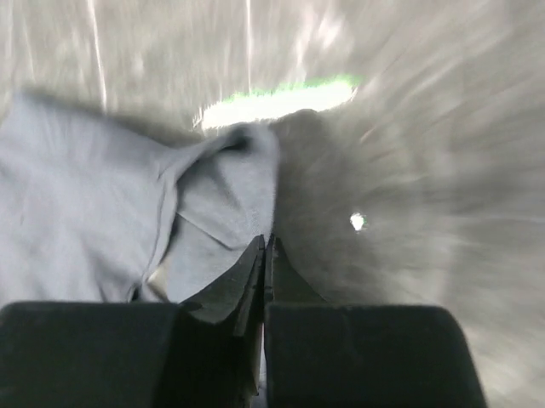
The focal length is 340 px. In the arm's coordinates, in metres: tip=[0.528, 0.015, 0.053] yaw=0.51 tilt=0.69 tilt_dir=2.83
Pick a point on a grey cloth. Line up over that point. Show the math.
Grey cloth: pixel (95, 195)
Going straight down, the gripper lands at: (302, 215)
Error right in the image ≈ -0.167 m
Error up in the image ≈ -0.016 m, after correcting for the viewing angle (in raw pixels, the point is above the landing spot)
Image right, in the arm's axes = (cos(yaw), sin(yaw)) = (cos(0.51), sin(0.51)) = (0.873, 0.488)
Image up, in the arm's axes = (-sin(yaw), cos(yaw)) = (-0.488, 0.873)
Move = error right * image right + error up * image up = -0.167 * (0.873, 0.488) + (-0.016) * (-0.488, 0.873) = (-0.138, -0.095) m
Goal = tip + move = (0.528, 0.015) + (-0.138, -0.095) = (0.390, -0.080) m
Length of the move = sqrt((-0.138)^2 + (-0.095)^2) = 0.168 m
Already lined up (within 0.02 m)? 0.168 >= 0.02, so no
